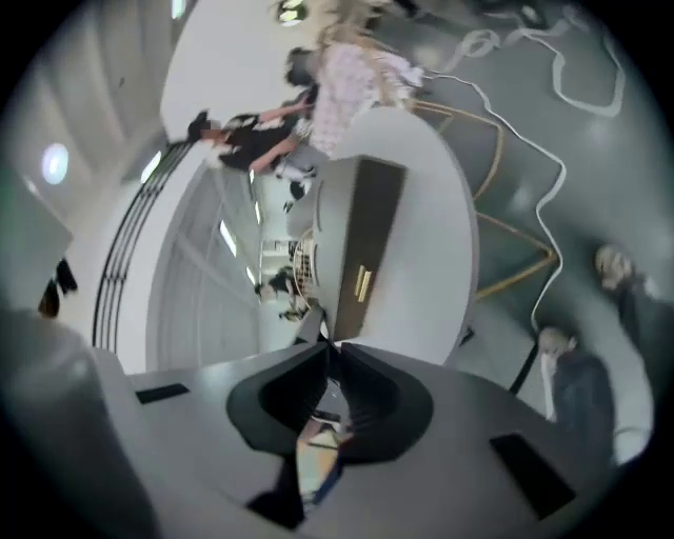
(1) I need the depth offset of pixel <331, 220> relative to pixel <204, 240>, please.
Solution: Depth difference is -252.6 cm.
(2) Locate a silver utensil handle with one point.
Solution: I can't spot any silver utensil handle.
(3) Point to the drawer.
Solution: <378, 226>
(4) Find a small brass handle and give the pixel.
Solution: <364, 285>
